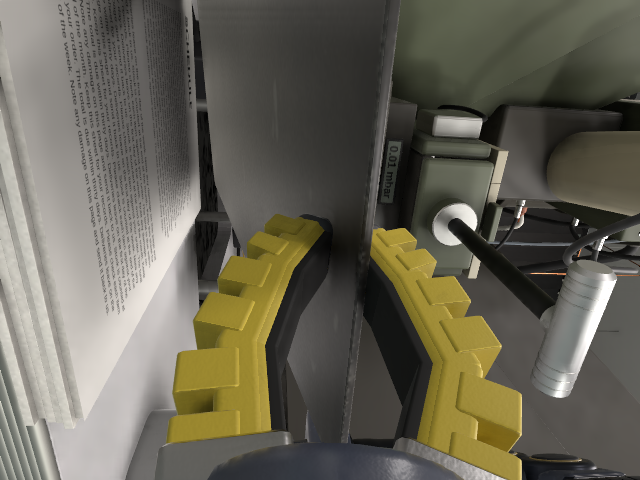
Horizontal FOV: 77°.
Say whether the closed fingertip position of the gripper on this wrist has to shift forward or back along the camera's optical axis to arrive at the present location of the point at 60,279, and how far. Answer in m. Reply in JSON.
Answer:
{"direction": "forward", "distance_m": 0.038}

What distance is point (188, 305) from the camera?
1.711 feet

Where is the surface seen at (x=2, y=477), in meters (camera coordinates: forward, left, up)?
(0.202, 0.158, -0.118)

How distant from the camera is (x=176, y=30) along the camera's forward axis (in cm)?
32.5

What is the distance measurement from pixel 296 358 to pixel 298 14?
0.144 metres

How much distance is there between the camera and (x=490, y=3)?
1.375ft

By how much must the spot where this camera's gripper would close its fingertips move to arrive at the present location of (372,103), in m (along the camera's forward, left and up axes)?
(-0.032, -0.006, 0.041)

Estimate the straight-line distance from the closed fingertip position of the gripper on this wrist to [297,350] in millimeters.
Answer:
82

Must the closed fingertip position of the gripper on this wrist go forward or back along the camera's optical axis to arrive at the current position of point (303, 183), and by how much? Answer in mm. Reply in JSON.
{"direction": "forward", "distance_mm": 23}

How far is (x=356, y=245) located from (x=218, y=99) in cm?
23.9

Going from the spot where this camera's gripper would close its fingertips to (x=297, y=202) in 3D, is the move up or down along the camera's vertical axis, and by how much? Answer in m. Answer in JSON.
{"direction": "up", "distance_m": 0.025}

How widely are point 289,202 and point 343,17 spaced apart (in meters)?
0.080

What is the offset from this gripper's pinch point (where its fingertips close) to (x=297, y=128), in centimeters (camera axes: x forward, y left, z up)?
(2.0, 1.3, 4.9)

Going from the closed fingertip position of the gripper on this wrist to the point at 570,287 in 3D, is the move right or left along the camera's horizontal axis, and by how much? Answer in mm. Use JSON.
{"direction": "right", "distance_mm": 140}

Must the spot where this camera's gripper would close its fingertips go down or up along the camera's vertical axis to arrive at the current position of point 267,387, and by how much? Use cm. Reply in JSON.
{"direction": "down", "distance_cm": 1.9}

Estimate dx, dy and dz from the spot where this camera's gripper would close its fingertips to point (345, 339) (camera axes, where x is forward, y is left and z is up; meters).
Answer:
(0.007, -0.003, -0.021)

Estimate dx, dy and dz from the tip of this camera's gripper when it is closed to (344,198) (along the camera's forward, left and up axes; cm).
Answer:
(-0.9, -0.2, 2.2)

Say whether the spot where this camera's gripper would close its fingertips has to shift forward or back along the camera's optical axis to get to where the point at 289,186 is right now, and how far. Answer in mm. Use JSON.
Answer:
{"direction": "forward", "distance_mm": 40}

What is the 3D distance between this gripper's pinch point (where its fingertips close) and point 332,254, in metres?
0.008

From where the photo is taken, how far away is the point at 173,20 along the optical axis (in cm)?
31.5
